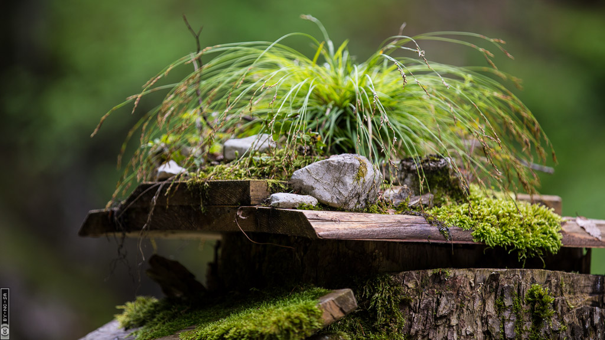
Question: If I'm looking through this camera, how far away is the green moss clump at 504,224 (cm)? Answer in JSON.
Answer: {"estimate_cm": 50.6}

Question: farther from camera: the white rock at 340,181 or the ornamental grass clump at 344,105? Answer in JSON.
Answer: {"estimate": "ornamental grass clump"}

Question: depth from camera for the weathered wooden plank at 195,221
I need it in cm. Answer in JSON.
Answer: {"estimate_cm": 53.3}

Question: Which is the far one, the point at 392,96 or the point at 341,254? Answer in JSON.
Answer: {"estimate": "point at 392,96"}

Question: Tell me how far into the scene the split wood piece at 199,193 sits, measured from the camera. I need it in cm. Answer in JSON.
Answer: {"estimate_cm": 51.7}

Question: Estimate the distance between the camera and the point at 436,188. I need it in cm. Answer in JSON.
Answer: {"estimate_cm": 53.9}

